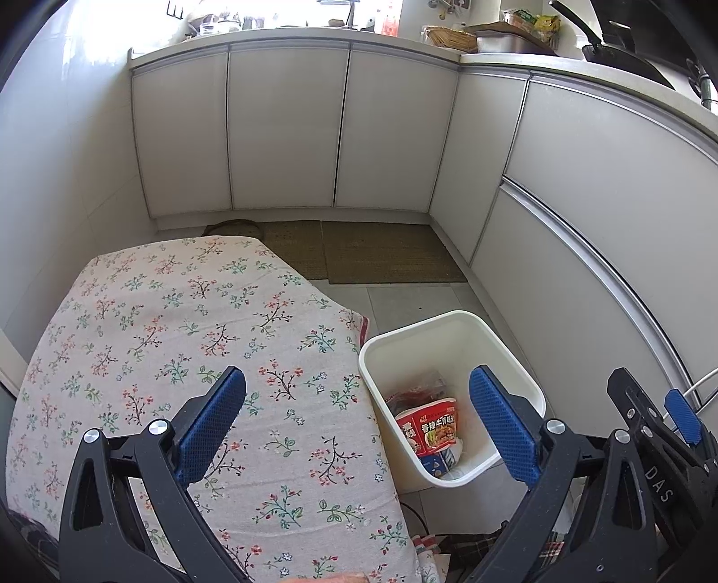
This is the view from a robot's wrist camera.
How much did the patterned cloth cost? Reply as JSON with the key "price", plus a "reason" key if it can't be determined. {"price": null, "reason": "The photo does not show what the cloth cost."}
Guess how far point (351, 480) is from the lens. 229 mm
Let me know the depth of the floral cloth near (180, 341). 319 mm
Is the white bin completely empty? No, there is some packaging inside it.
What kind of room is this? A kitchen
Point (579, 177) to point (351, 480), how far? 632 mm
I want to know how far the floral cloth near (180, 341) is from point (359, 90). 884 mm
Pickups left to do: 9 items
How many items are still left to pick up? There are 9 items left to pick up.
